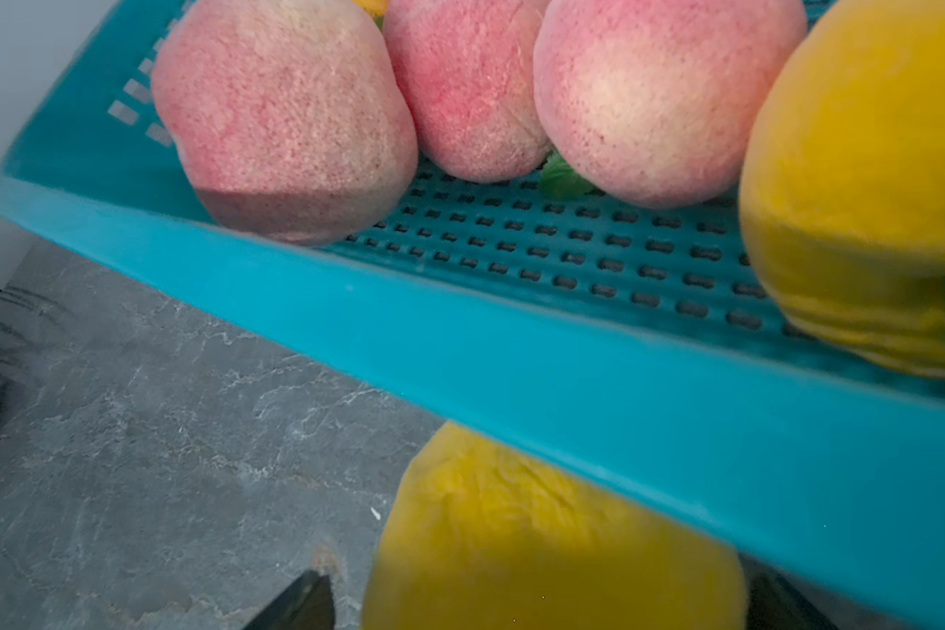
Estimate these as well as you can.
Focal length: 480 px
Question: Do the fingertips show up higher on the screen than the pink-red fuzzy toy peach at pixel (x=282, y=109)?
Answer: no

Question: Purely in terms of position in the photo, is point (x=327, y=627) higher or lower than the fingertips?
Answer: lower

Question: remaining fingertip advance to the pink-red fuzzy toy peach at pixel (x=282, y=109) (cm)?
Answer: 7.2 centimeters

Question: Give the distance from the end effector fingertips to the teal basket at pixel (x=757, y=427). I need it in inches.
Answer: 2.8 inches

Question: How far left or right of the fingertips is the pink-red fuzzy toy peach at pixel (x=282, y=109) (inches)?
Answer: left: 3.0 inches

